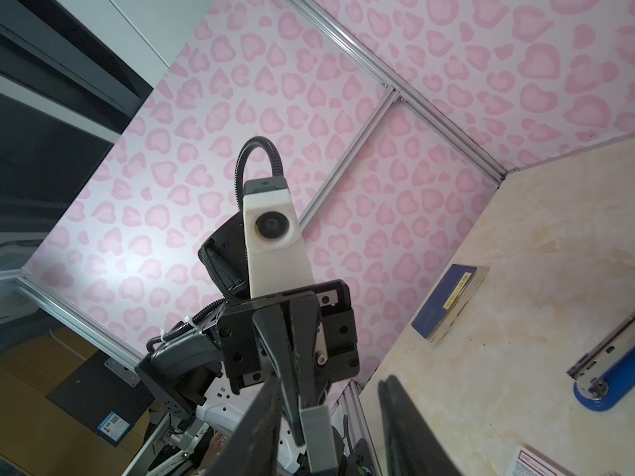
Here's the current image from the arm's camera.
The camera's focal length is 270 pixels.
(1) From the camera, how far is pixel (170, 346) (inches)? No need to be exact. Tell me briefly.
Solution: Somewhere near 15 inches.
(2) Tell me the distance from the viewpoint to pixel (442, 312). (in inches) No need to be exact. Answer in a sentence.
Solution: I'd estimate 23 inches.
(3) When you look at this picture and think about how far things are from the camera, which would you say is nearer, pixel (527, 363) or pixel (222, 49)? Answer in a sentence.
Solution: That's pixel (527, 363).
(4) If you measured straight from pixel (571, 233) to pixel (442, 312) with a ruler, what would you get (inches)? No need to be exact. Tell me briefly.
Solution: 11 inches
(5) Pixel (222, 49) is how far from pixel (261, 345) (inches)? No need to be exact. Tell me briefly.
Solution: Approximately 34 inches.
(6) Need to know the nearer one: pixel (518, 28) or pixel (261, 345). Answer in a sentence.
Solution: Pixel (261, 345) is the nearer one.
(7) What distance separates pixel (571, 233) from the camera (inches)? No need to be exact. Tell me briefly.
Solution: 17 inches or so.
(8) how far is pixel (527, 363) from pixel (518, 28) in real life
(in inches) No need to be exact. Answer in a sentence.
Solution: I'd say 21 inches.
